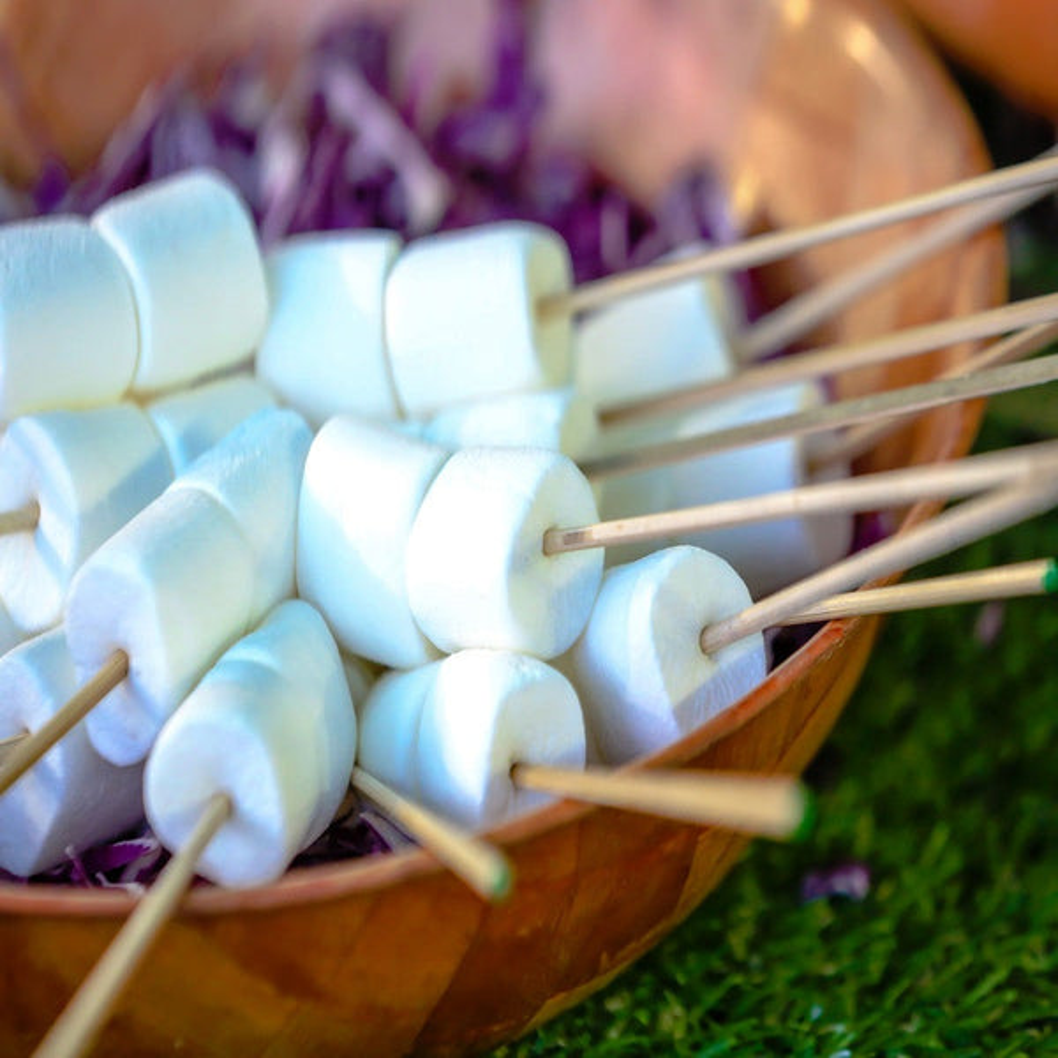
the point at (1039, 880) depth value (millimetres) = 367
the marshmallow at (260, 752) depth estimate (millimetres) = 273
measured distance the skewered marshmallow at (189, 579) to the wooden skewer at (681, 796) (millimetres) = 82
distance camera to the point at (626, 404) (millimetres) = 375
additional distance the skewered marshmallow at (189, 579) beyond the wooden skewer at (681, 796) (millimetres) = 46
